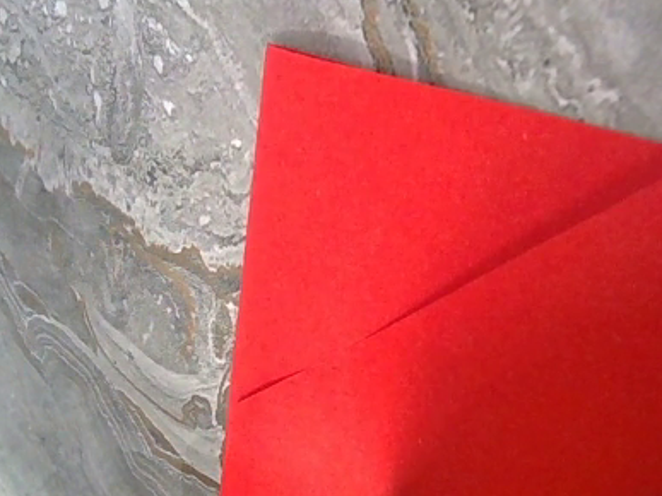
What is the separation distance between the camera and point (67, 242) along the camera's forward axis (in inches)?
5.73

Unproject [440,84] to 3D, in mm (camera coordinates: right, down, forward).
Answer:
(12, -18, 76)

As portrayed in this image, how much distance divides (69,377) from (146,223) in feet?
0.183

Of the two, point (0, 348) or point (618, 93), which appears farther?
point (0, 348)

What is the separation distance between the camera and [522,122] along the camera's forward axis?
0.227ft

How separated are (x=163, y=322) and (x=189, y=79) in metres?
0.044

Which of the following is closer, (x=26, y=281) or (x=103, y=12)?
(x=103, y=12)

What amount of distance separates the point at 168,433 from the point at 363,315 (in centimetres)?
6.1

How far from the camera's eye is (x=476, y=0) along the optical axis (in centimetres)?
7.1

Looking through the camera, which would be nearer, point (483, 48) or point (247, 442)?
point (483, 48)

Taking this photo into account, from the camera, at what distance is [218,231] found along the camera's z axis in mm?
109

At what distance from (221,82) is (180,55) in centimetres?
1.1

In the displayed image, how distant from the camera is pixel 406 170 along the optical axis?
8.1cm

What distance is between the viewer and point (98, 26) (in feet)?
0.403

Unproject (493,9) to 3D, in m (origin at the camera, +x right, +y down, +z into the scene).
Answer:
(0.017, -0.025, 0.070)

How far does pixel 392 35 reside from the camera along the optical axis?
7.9cm

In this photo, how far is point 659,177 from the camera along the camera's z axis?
6.1 cm

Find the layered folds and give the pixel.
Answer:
(517,361)
